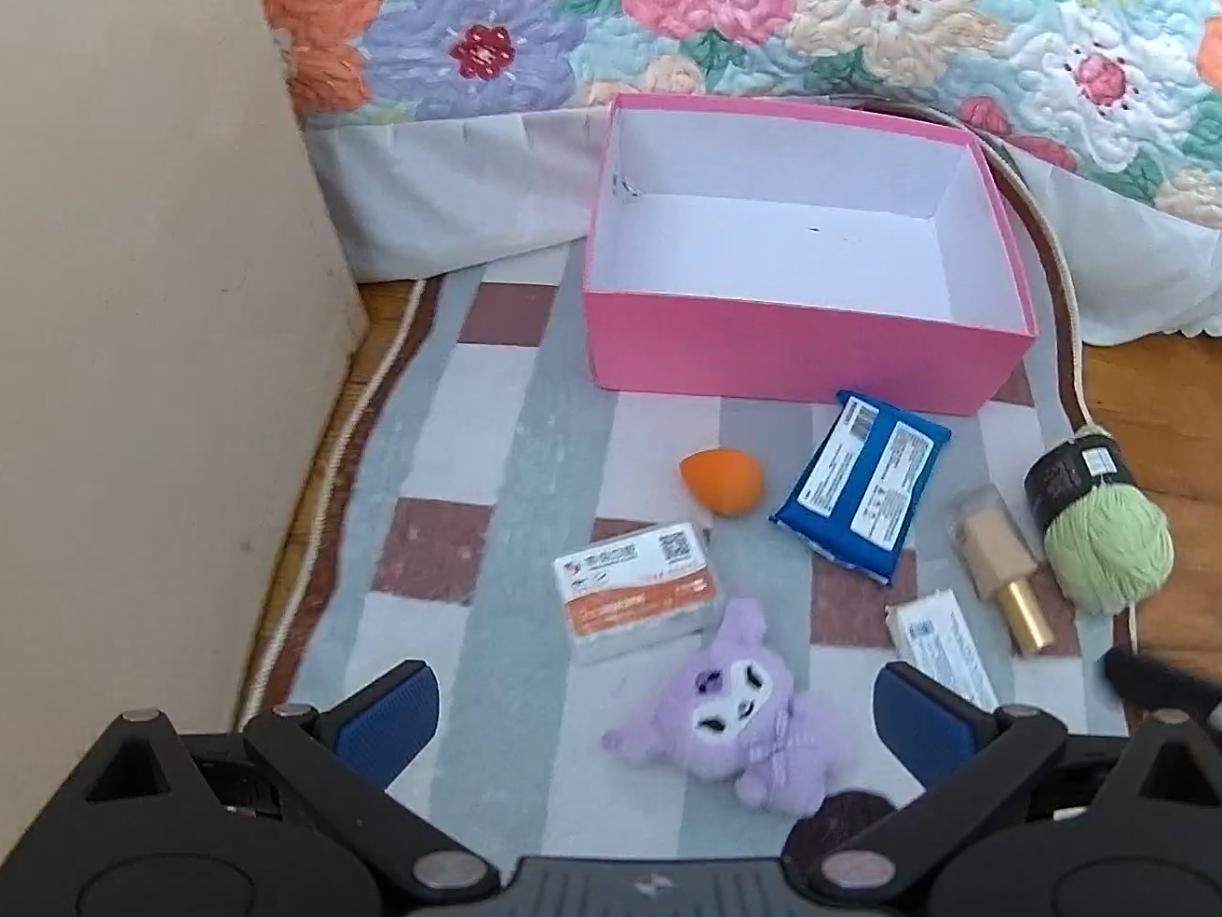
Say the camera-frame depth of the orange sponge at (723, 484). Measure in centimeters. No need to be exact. 42 centimeters.
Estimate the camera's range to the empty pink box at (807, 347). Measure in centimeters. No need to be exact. 42 centimeters.
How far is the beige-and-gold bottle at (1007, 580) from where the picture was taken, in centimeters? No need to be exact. 39 centimeters.
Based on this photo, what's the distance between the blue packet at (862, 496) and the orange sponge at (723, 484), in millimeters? 90 millimeters.
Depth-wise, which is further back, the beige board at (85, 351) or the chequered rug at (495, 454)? The chequered rug.
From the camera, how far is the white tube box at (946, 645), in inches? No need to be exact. 15 inches.
